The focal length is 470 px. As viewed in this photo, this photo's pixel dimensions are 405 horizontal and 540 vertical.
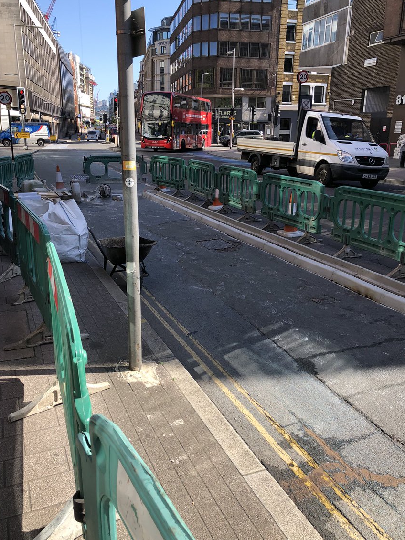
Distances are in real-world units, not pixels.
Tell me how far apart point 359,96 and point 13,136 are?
32792 millimetres

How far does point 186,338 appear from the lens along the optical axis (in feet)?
18.8

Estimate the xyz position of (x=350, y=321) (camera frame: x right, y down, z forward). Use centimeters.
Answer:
(196, 68, 624)

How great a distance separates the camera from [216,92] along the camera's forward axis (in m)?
68.0

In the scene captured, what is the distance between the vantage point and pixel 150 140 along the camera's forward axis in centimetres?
4142

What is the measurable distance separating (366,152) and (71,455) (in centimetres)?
1748

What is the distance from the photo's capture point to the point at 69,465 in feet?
10.9

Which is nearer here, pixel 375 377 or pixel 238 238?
pixel 375 377

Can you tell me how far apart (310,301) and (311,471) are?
144 inches

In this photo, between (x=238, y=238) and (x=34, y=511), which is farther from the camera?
(x=238, y=238)

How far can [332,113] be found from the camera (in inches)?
758

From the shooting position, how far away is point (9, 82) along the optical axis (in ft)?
218

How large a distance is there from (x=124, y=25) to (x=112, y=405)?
322 centimetres

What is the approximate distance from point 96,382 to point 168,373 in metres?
0.69

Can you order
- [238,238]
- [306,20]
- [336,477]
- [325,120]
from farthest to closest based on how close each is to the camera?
[306,20] → [325,120] → [238,238] → [336,477]

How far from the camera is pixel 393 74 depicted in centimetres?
3367

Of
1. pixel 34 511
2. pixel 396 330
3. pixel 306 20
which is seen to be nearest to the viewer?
pixel 34 511

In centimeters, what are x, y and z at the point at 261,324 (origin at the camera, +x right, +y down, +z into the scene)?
(76, 71, 611)

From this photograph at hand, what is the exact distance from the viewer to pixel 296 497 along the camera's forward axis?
10.7 ft

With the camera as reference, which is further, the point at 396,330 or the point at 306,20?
the point at 306,20

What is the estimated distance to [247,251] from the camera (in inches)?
382

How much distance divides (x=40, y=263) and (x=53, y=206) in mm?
4116

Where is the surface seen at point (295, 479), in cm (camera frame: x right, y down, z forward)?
(68, 153, 345)
